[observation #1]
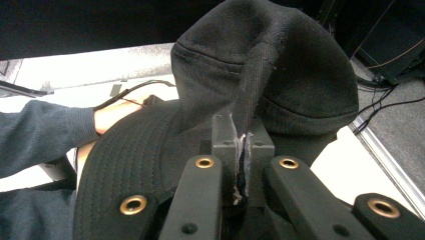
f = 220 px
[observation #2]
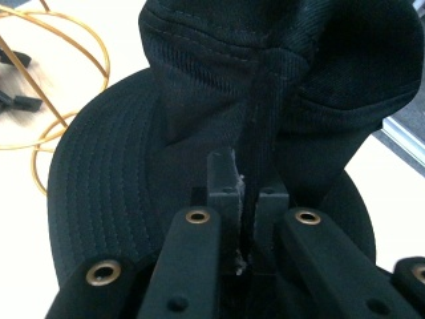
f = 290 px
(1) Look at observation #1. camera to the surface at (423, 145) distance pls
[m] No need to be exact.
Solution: 1.2m from the camera.
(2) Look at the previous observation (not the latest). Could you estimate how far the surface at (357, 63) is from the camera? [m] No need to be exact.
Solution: 1.6m, roughly.
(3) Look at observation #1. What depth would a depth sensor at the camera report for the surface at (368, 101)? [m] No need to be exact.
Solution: Depth: 1.4m.
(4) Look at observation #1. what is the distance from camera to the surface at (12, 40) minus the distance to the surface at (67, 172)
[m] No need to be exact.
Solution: 0.6m behind.
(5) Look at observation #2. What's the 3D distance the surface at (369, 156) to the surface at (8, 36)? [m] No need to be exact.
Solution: Estimated: 0.7m.
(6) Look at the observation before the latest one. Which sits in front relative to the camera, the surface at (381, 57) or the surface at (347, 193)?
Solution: The closer one is the surface at (347, 193).
